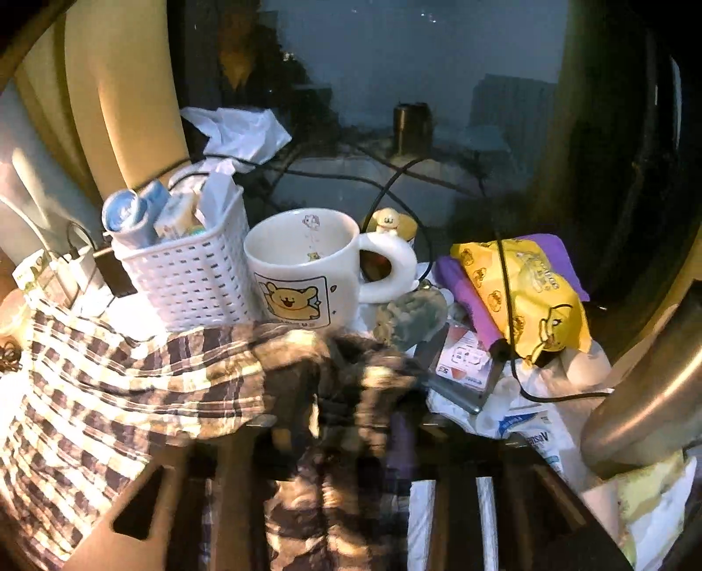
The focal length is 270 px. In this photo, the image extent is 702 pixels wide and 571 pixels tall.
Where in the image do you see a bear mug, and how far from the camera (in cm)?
(307, 268), 18.8 cm

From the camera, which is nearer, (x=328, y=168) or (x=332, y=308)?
(x=332, y=308)

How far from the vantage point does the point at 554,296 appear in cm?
17.0

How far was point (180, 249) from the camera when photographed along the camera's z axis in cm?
15.6

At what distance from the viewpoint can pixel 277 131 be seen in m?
0.22

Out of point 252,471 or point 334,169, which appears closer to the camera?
point 252,471

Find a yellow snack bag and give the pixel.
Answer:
(522, 294)

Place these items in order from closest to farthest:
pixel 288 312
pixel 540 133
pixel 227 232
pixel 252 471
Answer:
pixel 252 471
pixel 227 232
pixel 288 312
pixel 540 133

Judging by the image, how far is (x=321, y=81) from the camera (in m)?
0.20

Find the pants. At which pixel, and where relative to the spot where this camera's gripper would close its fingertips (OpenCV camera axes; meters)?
(132, 374), offset (-0.197, 0.031, 0.052)

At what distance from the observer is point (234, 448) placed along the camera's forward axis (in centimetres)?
6.4

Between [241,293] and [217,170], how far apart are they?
0.11 m

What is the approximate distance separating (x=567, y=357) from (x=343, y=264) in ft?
0.72

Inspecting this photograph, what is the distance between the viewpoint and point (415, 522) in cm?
12.0

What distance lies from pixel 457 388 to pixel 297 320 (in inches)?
5.44

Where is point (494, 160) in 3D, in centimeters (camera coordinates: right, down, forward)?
(18.2, -17.2, 26.5)

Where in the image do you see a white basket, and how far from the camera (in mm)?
(189, 272), 170 mm

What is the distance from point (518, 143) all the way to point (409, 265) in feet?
0.79

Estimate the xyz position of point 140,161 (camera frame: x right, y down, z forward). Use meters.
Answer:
(-0.191, -0.128, 0.170)

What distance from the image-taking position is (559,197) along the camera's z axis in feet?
0.95

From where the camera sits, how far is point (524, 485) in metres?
0.05
